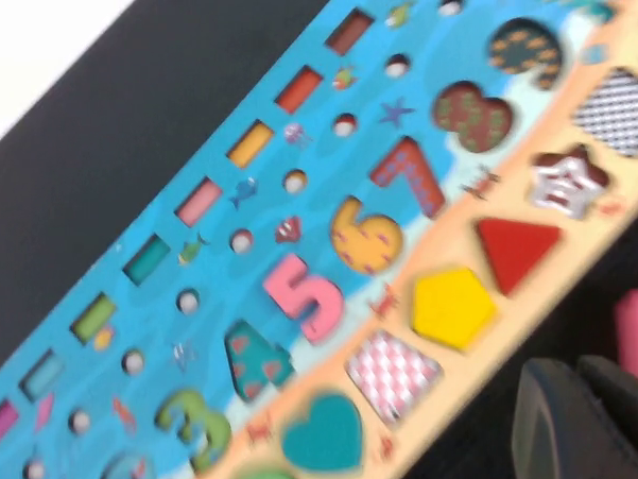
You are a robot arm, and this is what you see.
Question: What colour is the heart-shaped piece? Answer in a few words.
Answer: Teal green

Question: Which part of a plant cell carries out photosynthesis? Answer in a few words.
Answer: The chloroplast

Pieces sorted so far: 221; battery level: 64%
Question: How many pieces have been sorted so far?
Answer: 221 pieces have been sorted so far.

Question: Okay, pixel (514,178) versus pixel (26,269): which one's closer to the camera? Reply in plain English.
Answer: Pixel (514,178) is closest.

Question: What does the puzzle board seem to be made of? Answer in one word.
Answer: Wood

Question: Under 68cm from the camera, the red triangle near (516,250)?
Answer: Yes.

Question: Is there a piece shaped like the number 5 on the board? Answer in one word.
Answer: Yes

